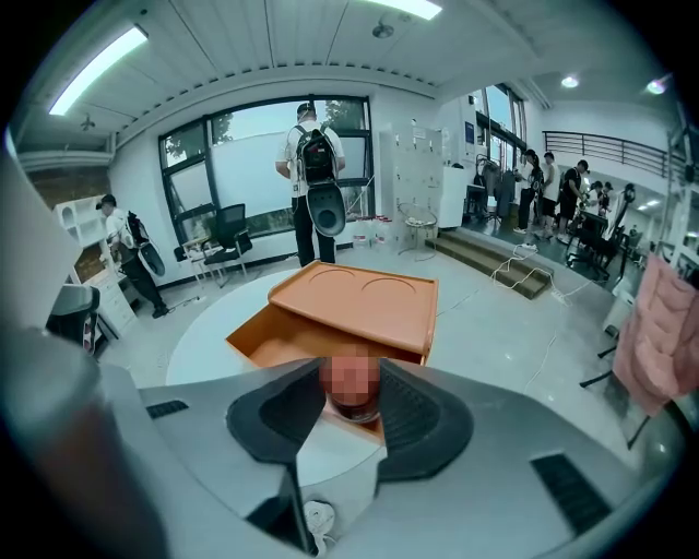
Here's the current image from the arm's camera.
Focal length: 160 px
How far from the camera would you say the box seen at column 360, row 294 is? About 0.26 m
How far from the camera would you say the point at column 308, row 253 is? About 1.72 m
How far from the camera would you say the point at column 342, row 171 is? About 2.57 m
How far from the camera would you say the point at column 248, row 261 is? About 2.51 m
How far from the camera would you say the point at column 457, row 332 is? About 1.06 m
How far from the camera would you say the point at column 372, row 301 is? About 0.24 m
